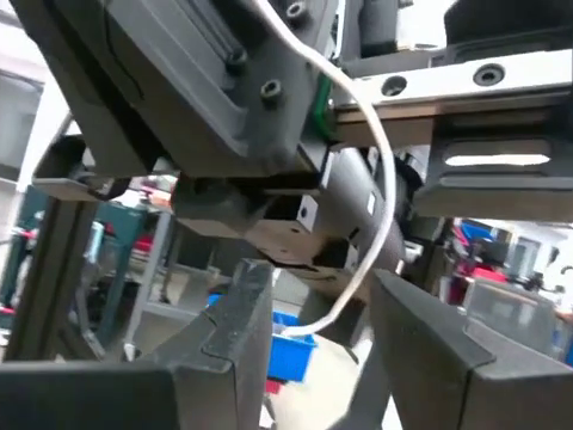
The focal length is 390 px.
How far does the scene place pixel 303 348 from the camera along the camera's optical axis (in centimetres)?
181.4

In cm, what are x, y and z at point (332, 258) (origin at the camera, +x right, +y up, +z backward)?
(1.7, -1.6, -14.4)

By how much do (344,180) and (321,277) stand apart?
5.3cm

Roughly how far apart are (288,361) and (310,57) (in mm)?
1874

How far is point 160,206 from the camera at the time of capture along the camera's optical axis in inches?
85.52

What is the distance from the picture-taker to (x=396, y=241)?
0.192 metres

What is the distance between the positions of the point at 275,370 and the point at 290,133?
6.196 feet

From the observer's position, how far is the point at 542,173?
68 millimetres

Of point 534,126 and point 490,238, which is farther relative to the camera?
point 490,238

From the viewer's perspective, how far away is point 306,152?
93 mm

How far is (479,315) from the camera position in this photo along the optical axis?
6.691 feet

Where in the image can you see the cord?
(387,201)

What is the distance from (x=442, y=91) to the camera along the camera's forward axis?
3.20 inches

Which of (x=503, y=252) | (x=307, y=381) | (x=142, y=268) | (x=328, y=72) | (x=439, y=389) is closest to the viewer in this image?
(x=439, y=389)

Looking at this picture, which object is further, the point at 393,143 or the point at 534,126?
the point at 393,143

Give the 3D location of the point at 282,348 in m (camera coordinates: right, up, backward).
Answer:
(-0.019, -0.623, -1.804)

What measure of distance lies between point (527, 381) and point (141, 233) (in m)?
2.278

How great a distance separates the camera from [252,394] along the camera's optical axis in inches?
2.91
